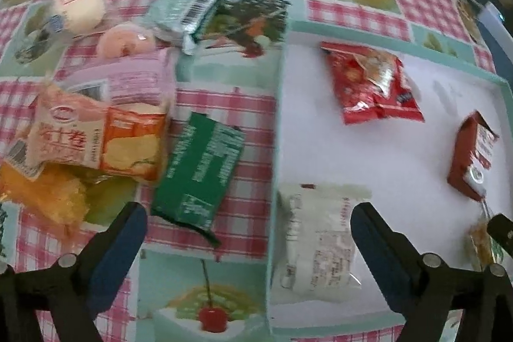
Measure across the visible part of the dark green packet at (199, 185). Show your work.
Physical span ≈ 7.0 cm
Edges: (183, 226), (225, 125)
Apparent span = √((225 − 183)² + (226 − 125)²) = 109 px
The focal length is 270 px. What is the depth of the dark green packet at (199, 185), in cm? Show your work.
Distance from the camera = focal length × physical span / apparent span = 270 × 7.0 / 109 = 17.3 cm
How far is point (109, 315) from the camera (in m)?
0.145
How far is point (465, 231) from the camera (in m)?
0.174
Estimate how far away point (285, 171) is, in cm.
19.0
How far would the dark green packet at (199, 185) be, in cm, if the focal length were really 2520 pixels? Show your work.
Distance from the camera = focal length × physical span / apparent span = 2520 × 7.0 / 109 = 161.8 cm
